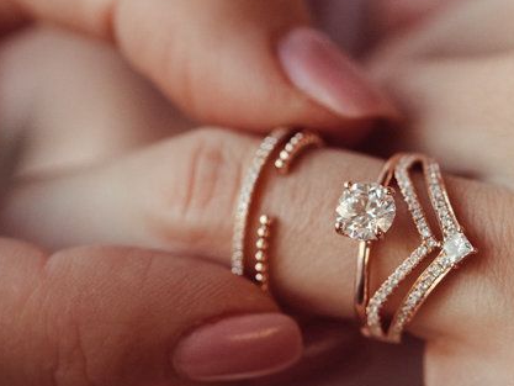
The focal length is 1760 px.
Tell me the distance from the camera to the chevron-shaped ring at pixel 425,247. Give it in inches. Roughly is fine. 7 inches.
